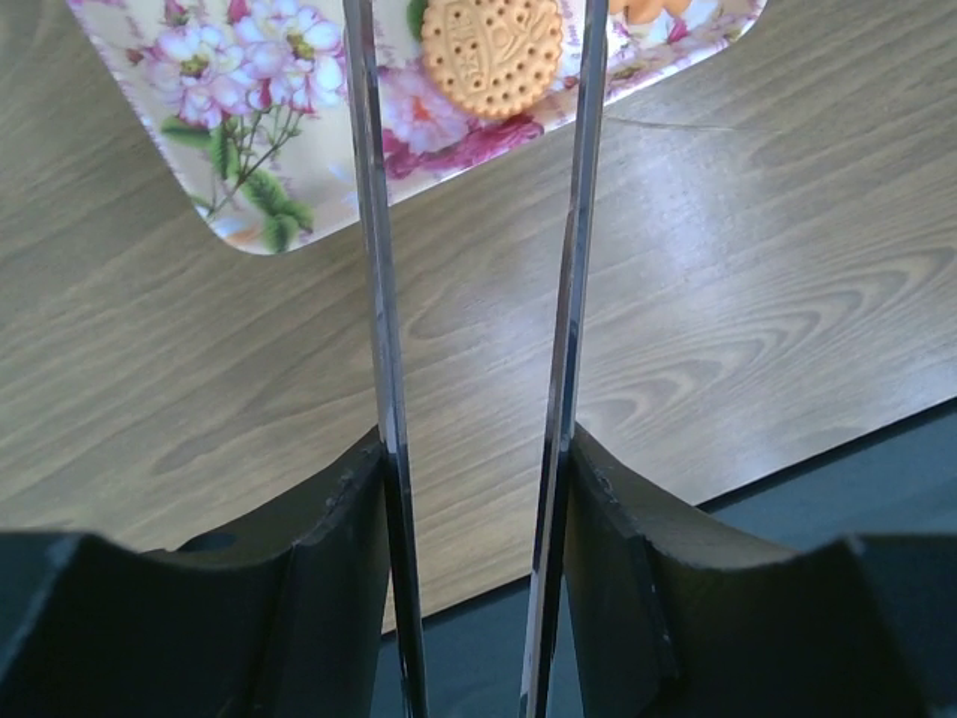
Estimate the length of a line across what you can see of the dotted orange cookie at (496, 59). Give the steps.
Real size ≈ 4.5 cm
Edges: (425, 59), (558, 59)
Apparent size = 558 - 425 = 133 px
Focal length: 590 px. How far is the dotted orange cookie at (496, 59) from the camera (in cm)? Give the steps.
Depth = focal length · real size / apparent size = 590 · 4.5 / 133 = 20.0 cm
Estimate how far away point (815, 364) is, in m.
0.264
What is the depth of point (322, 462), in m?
0.267
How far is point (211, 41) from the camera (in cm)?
19.9
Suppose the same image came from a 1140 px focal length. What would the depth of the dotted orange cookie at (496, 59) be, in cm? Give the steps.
Depth = focal length · real size / apparent size = 1140 · 4.5 / 133 = 38.6 cm
